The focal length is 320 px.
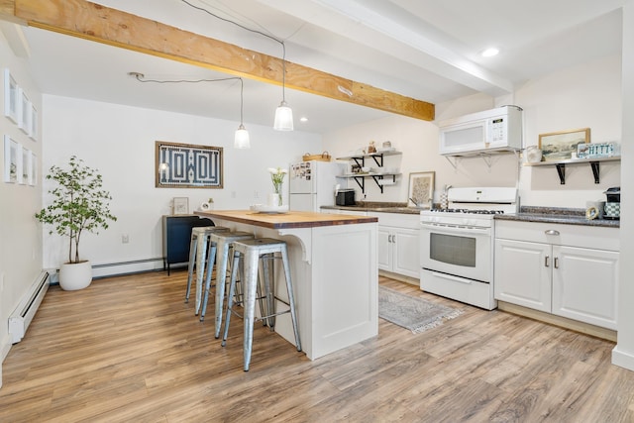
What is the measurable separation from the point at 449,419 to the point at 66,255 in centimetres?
450

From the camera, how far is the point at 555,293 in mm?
2625

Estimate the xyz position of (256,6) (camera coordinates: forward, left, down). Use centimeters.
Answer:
(203, 38, -129)

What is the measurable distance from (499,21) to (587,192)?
5.84 ft

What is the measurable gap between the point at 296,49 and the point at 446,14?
1.15 metres

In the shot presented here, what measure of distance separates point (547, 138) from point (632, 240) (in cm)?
153

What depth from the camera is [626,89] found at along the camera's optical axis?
2.02 m

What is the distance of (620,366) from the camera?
2049 millimetres

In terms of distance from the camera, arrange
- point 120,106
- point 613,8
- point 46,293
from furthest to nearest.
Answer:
1. point 120,106
2. point 46,293
3. point 613,8

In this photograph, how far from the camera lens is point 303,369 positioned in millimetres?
2006

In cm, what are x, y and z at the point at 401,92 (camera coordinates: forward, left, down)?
(382, -101, -141)

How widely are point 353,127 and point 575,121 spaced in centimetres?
318

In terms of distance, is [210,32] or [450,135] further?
[450,135]

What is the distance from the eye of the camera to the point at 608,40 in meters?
2.53

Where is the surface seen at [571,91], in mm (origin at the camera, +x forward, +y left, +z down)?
(3043, -2403, -1134)

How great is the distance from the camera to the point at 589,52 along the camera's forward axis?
2734mm

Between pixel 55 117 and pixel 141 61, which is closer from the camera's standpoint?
pixel 141 61

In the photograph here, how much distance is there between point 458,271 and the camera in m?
3.25

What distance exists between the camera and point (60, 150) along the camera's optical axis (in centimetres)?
396

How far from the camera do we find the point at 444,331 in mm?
2570

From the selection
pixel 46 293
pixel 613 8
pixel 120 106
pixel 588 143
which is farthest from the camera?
pixel 120 106

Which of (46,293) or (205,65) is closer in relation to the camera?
(205,65)

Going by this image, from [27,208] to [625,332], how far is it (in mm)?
4880
